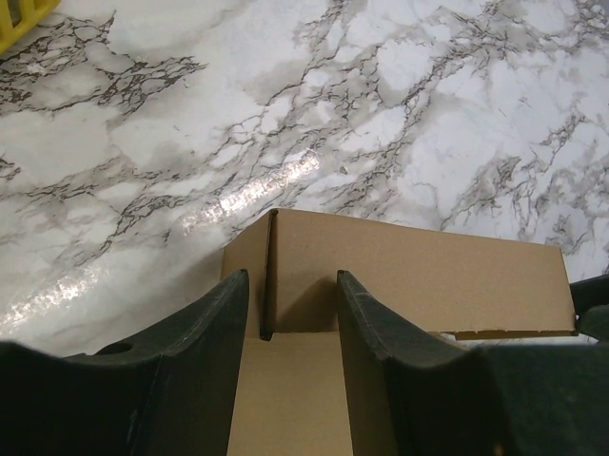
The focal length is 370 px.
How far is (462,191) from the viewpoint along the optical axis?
1.070 feet

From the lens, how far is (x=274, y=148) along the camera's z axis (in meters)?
0.254

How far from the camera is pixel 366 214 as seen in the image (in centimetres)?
27.9

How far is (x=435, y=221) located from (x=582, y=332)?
0.431 ft

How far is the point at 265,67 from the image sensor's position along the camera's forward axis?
25.9 centimetres

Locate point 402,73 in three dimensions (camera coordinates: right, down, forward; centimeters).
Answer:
(8.1, -13.5, 31.5)

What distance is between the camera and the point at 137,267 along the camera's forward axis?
0.208 m

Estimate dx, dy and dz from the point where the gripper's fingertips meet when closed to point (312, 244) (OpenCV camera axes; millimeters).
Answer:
(9, -14, 4)

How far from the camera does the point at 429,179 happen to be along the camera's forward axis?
1.020 ft

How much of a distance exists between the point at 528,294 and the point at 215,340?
0.171 m

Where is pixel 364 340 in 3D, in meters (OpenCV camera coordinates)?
(0.013, 0.024, 0.081)

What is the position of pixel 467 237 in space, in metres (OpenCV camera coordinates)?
(0.081, 0.003, 0.187)

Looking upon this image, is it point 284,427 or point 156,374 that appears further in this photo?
point 284,427

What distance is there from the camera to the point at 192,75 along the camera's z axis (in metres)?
0.237

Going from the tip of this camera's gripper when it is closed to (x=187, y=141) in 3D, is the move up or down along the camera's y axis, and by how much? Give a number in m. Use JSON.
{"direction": "up", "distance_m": 0.075}

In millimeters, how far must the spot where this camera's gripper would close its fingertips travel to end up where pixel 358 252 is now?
32

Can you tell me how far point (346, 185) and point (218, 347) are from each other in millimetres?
198

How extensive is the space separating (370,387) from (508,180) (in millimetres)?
349

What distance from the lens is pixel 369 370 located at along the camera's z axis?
0.068m

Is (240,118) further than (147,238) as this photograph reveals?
Yes

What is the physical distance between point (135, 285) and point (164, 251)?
0.079 feet

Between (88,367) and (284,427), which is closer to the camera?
(88,367)

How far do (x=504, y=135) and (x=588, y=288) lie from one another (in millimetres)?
184

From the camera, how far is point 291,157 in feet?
0.849

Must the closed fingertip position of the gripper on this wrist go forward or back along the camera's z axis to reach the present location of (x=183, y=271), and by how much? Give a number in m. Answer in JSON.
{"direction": "forward", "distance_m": 0.069}

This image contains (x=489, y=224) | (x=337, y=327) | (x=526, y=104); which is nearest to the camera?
(x=337, y=327)

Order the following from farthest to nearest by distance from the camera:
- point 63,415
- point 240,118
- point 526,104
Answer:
1. point 526,104
2. point 240,118
3. point 63,415
